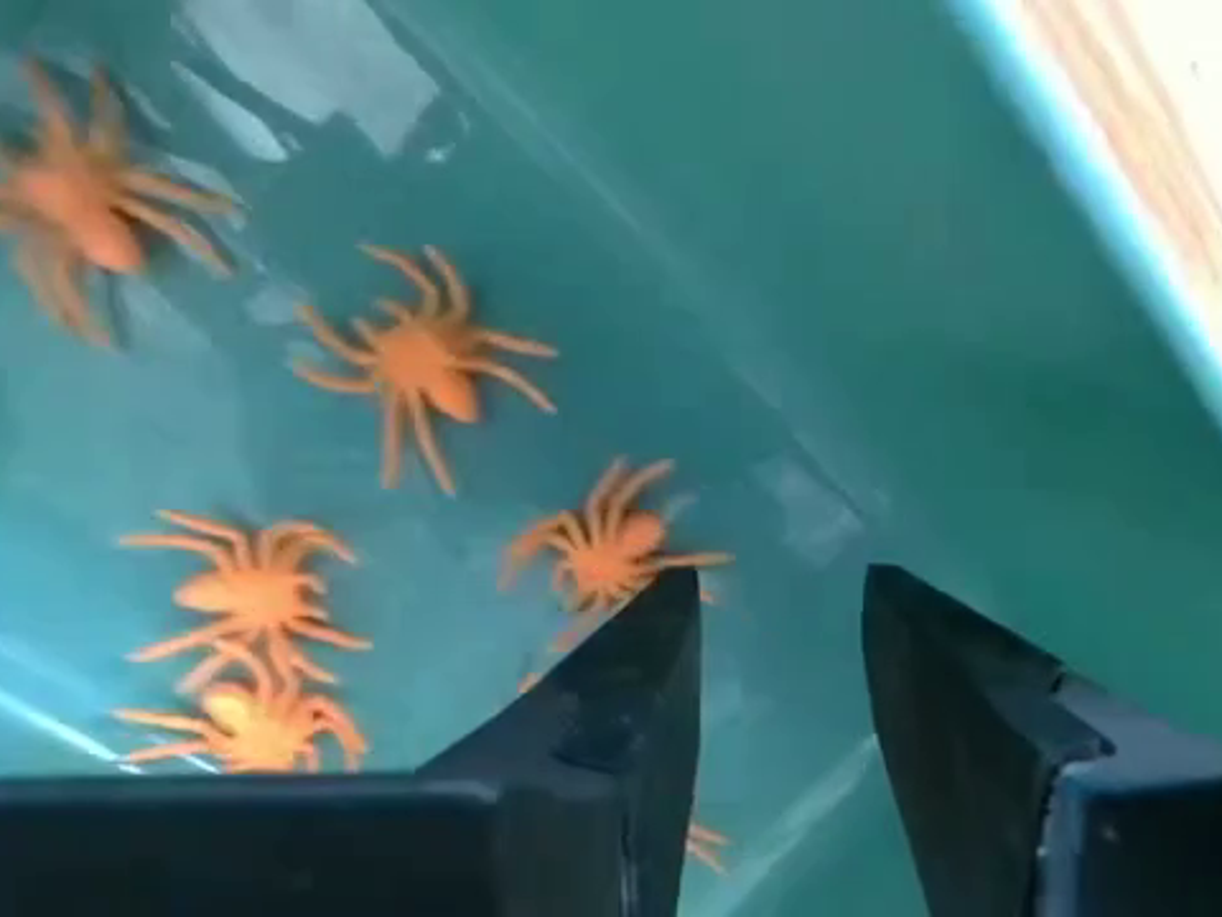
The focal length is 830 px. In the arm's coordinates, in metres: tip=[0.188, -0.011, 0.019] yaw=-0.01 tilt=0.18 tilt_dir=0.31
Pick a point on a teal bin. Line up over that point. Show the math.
Teal bin: pixel (945, 390)
Where the gripper would land: (748, 515)
Error right in the picture ≈ 0.016 m
Error up in the picture ≈ 0.029 m
Picture right, in the arm's axes = (cos(yaw), sin(yaw)) = (cos(-0.01), sin(-0.01)) = (1.000, -0.010)
Picture up, in the arm's axes = (-sin(yaw), cos(yaw)) = (0.010, 1.000)
Move = error right × picture right + error up × picture up = 0.016 × (1.000, -0.010) + 0.029 × (0.010, 1.000) = (0.016, 0.029) m
New position = tip + move = (0.188, -0.011) + (0.016, 0.029) = (0.204, 0.018) m
Distance to move = √(0.016² + 0.029²) = 0.033 m
Lined up to begin with (within 0.02 m)? 0.033 ≥ 0.02, so no
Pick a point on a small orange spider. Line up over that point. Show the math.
Small orange spider: pixel (260, 727)
Where the gripper would land: (748, 515)
Error right in the picture ≈ -0.079 m
Error up in the picture ≈ -0.027 m
Picture right, in the arm's axes = (cos(yaw), sin(yaw)) = (cos(-0.01), sin(-0.01)) = (1.000, -0.010)
Picture up, in the arm's axes = (-sin(yaw), cos(yaw)) = (0.010, 1.000)
Move = error right × picture right + error up × picture up = -0.079 × (1.000, -0.010) + (-0.027) × (0.010, 1.000) = (-0.079, -0.026) m
New position = tip + move = (0.188, -0.011) + (-0.079, -0.026) = (0.109, -0.037) m
Distance to move = √((-0.079)² + (-0.026)²) = 0.083 m
Lined up to begin with (within 0.02 m)? 0.083 ≥ 0.02, so no
